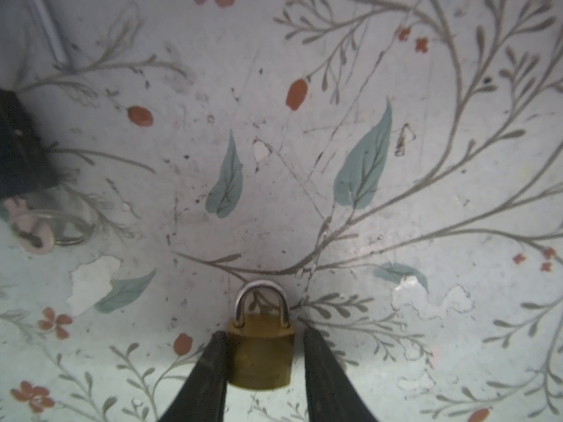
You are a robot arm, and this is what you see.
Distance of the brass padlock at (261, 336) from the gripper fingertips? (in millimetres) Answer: It's 12 mm.
